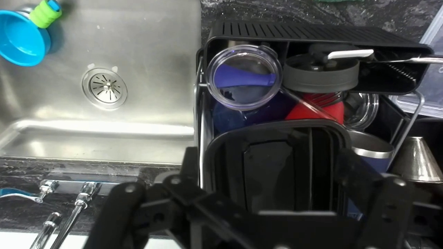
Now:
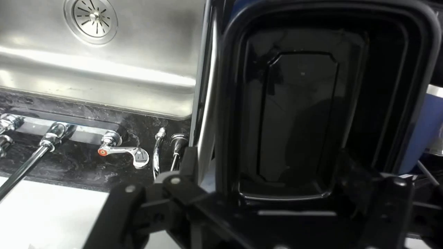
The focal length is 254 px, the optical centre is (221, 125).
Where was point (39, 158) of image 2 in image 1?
[76, 216]
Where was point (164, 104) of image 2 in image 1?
[173, 154]
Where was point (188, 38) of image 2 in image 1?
[186, 94]
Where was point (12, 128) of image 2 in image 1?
[51, 191]
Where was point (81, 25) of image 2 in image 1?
[97, 95]
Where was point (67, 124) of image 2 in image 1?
[94, 182]
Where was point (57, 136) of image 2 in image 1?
[88, 194]
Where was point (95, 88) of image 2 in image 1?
[114, 147]
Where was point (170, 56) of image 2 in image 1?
[173, 110]
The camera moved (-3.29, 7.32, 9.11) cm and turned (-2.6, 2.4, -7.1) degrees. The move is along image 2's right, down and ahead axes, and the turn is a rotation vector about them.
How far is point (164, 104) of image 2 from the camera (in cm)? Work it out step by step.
Same point in image 1: (173, 154)
Lens distortion: small
Corrected for the turn = (173, 154) rotated by (2.6, -2.4, 7.1) degrees = (160, 136)
Disparity in y = 136 - 104 = 32 px
Pixels from centre = 136 - 125 = 11 px
Depth = (focal length * move down - pixels from centre * move ahead) / disparity = (254 * 7.32 - 11 * 9.11) / 32 = (1859.28 - 100.21) / 32 = 1759.07 / 32 = 55.0 cm
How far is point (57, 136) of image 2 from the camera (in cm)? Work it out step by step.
Same point in image 1: (88, 194)
Lens distortion: small
Corrected for the turn = (88, 194) rotated by (2.6, -2.4, 7.1) degrees = (69, 166)
Disparity in y = 166 - 136 = 30 px
Pixels from centre = 166 - 125 = 41 px
Depth = (focal length * move down - pixels from centre * move ahead) / disparity = (254 * 7.32 - 41 * 9.11) / 30 = (1859.28 - 373.51) / 30 = 1485.77 / 30 = 49.5 cm
